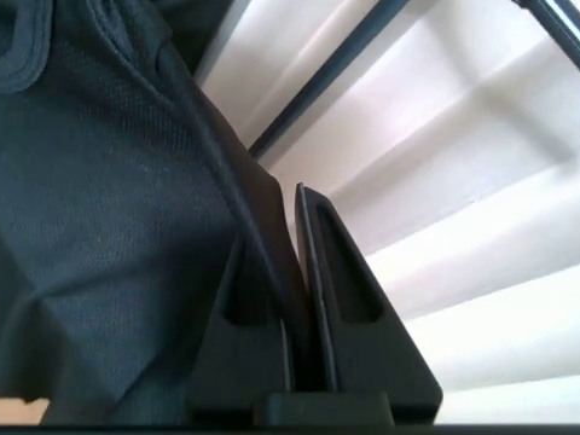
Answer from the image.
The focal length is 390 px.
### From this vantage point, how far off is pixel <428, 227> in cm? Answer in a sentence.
Pixel <428, 227> appears at a camera distance of 58.4 centimeters.

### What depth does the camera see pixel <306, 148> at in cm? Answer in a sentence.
Pixel <306, 148> lies at roughly 64.2 centimeters from the camera.

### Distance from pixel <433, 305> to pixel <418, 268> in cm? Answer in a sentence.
The distance from pixel <418, 268> to pixel <433, 305> is 7.6 centimeters.

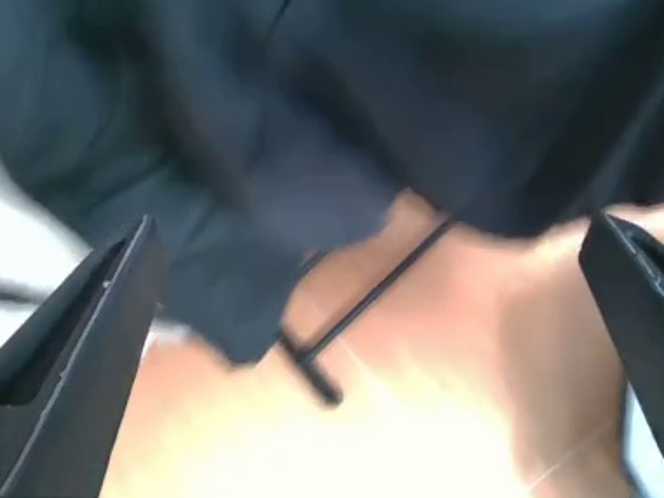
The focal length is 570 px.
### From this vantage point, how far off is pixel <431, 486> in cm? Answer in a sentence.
Pixel <431, 486> appears at a camera distance of 115.3 centimeters.

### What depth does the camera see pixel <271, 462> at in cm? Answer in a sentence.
Pixel <271, 462> lies at roughly 129.6 centimeters from the camera.

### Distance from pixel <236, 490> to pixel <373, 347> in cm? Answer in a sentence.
The distance from pixel <373, 347> to pixel <236, 490> is 47.1 centimeters.

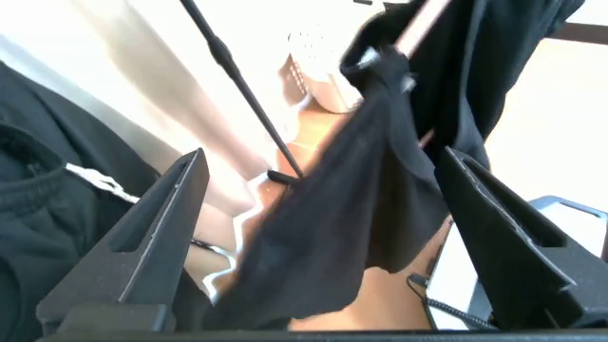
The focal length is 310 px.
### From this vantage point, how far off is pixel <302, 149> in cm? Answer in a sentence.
Pixel <302, 149> appears at a camera distance of 137.4 centimeters.

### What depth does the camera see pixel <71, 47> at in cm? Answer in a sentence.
Pixel <71, 47> lies at roughly 51.4 centimeters from the camera.

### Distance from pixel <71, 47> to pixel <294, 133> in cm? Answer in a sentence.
The distance from pixel <294, 133> to pixel <71, 47> is 95.3 centimeters.

